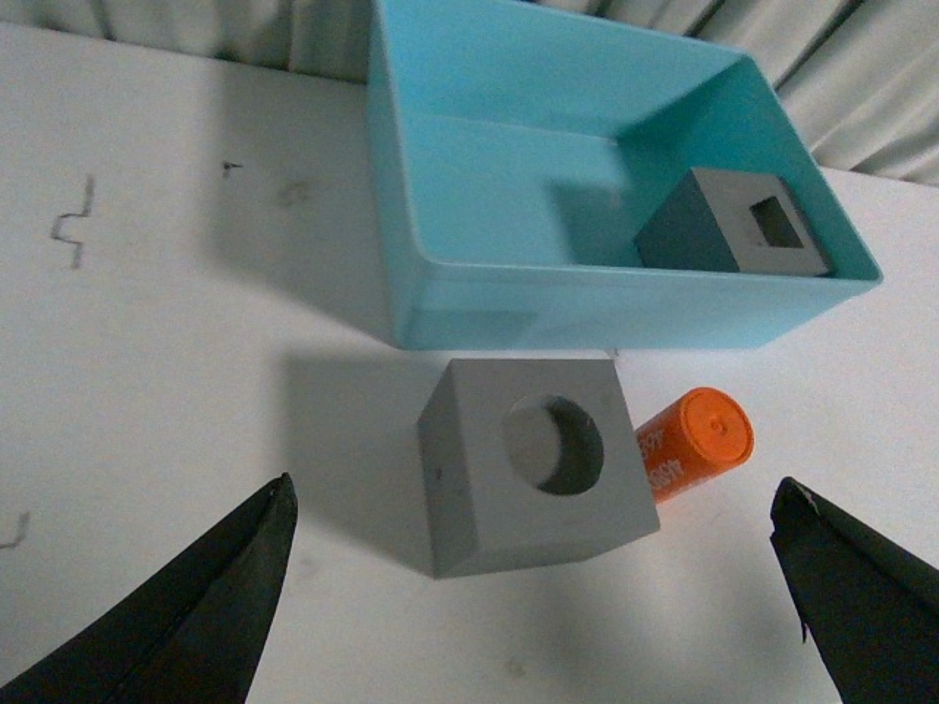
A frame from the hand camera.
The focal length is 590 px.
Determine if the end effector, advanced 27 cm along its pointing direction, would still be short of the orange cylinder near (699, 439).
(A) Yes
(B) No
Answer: B
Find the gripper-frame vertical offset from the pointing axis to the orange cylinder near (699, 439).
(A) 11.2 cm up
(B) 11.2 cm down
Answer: B
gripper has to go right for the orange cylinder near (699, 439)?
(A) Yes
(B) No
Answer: A
